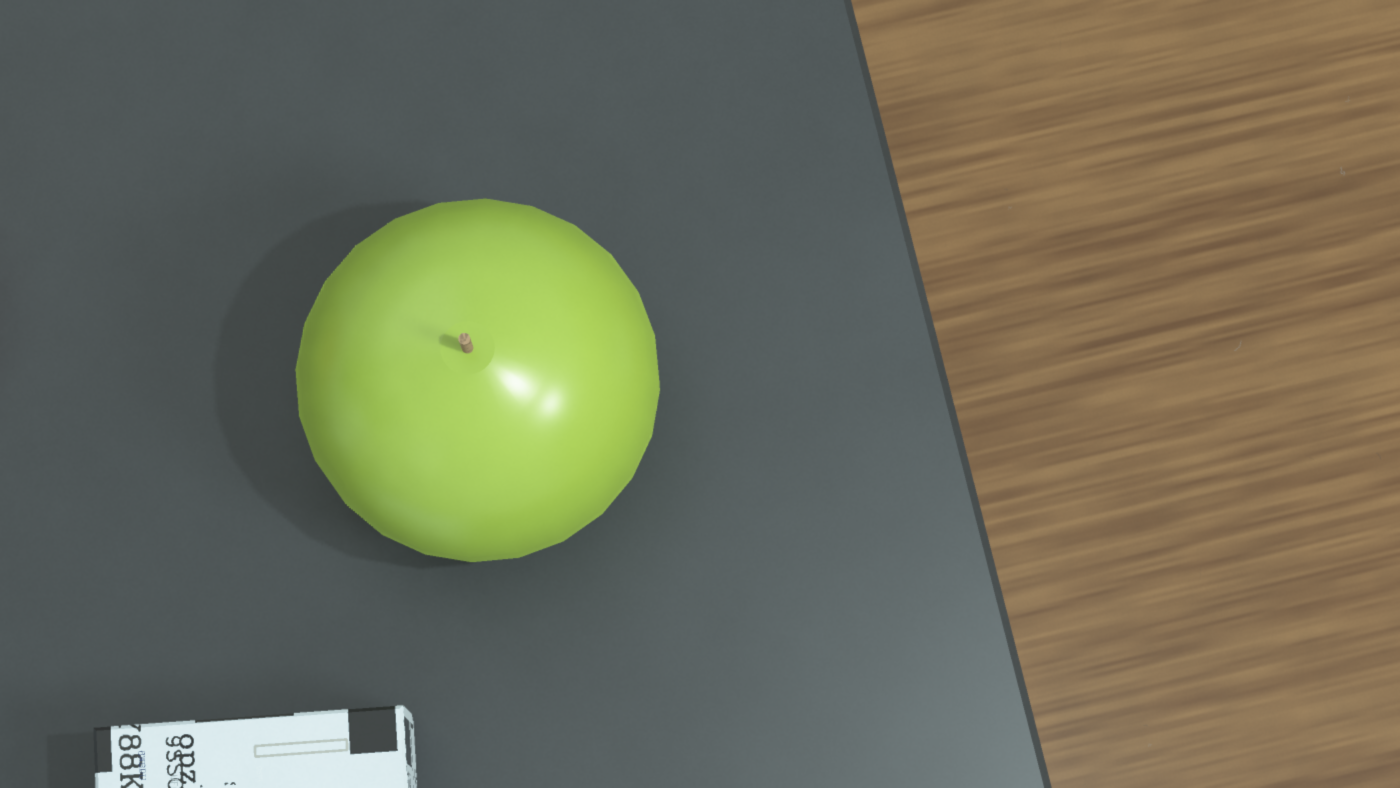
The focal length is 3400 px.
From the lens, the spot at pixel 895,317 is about 80.1cm away.
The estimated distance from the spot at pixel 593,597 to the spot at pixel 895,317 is 9.7cm.
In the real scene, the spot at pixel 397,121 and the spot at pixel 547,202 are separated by 4.1cm, point to point.
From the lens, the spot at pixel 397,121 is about 81.0cm away.
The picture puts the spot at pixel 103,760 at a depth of 75.6cm.
